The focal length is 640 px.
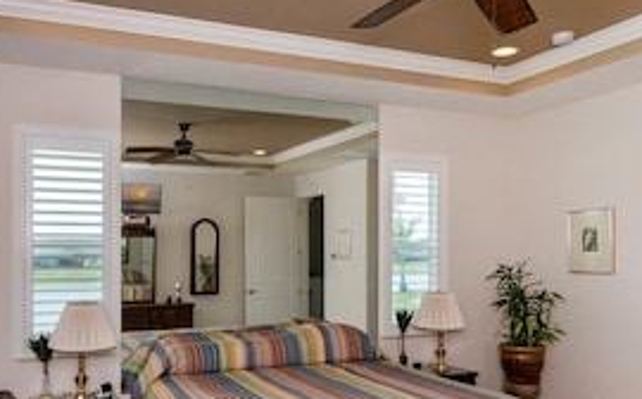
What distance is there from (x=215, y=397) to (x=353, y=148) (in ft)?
8.35

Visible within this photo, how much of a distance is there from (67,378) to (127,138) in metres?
1.75

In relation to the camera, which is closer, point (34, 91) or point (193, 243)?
point (34, 91)

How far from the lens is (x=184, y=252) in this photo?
15.4ft

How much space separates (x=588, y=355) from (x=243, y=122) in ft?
10.0

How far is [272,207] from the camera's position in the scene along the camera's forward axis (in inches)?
200

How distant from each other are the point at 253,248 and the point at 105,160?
1410 millimetres

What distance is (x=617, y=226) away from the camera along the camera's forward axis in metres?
4.67

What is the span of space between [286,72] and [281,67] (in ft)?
0.21

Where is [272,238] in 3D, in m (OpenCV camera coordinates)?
(-0.40, 0.32, 4.98)

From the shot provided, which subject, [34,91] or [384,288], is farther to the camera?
[384,288]

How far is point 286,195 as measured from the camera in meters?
5.18

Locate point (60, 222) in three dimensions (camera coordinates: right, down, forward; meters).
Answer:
(-1.61, 0.15, 3.81)

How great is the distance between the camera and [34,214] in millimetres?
3746

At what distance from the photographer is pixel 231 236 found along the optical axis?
4.91 m

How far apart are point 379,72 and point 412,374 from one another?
1.97m

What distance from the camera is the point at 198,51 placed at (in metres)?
3.76

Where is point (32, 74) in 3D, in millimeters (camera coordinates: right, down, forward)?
(-1754, -739, 3834)

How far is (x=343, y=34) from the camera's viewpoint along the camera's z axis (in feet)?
13.2

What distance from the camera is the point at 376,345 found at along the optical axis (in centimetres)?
480

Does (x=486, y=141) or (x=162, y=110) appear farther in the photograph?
(x=486, y=141)
